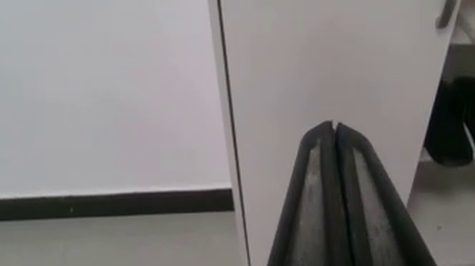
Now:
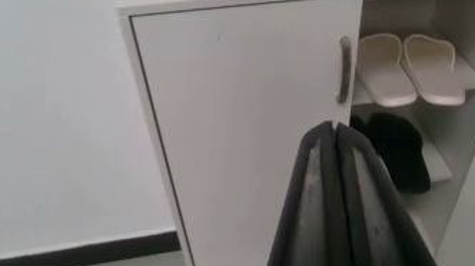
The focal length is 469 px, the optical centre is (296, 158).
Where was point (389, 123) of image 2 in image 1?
out of view
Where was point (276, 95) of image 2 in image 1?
[367, 5]
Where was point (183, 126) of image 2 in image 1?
[254, 33]
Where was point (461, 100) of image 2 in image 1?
out of view
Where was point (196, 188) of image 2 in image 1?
[259, 117]
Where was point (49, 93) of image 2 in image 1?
[111, 15]
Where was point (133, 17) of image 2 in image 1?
out of view
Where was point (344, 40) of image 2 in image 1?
out of view
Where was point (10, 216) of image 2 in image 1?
[61, 151]
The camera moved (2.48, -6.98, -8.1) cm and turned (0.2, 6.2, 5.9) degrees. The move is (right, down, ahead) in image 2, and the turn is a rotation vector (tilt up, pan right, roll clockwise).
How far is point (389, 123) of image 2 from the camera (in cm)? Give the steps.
Match in image 1: out of view, so can't triangulate
Depth ≈ 84.5 cm
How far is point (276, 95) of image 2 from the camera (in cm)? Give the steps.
Match in image 1: (367, 5)
Lens distortion: small
With the camera's turn undone = (367, 5) rotated by (-0.2, -6.2, -5.9) degrees = (300, 4)
Disparity in y = 4 - 95 = -91 px
Pixels from centre = 4 - 158 = -154 px
Depth = (focal length * move down - pixels from centre * move ahead) / disparity = (469 * (-6.98) - (-154) * (-8.1)) / (-91) = (-3273.62 - 1247.4) / (-91) = -4521.02 / (-91) = 49.7 cm
